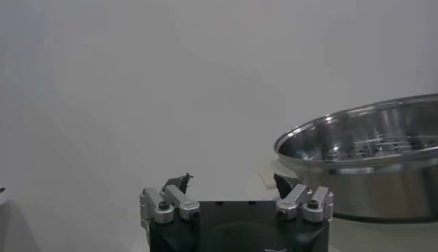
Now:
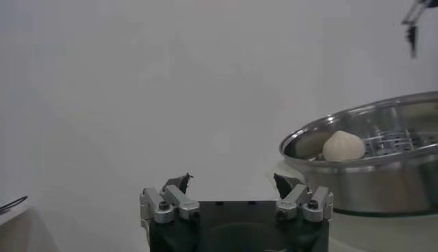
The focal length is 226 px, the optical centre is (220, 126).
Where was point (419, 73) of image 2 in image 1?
[420, 77]
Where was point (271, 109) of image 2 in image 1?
[268, 108]
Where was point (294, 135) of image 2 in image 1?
[290, 134]
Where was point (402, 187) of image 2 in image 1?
[402, 191]
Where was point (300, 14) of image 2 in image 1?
[302, 10]
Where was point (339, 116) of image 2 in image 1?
[338, 116]
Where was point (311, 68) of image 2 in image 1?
[311, 67]
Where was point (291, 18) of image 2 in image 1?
[292, 14]
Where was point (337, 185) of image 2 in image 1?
[334, 187]
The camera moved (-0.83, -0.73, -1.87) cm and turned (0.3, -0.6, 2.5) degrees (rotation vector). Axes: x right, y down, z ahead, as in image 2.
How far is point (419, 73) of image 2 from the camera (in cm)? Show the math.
Match in image 1: (420, 77)
Lens distortion: small
With the camera's turn undone = (420, 77) rotated by (-0.3, 0.6, -2.5) degrees = (422, 69)
Parallax in y = 69 − 73 = -4 px, too small to triangulate
Depth ≈ 69.0 cm
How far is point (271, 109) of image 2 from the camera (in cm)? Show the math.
Match in image 1: (268, 108)
Lens distortion: small
With the camera's turn undone = (268, 108) rotated by (-0.3, 0.6, -2.5) degrees = (270, 107)
Parallax in y = 107 − 109 = -2 px, too small to triangulate
Depth ≈ 67.1 cm
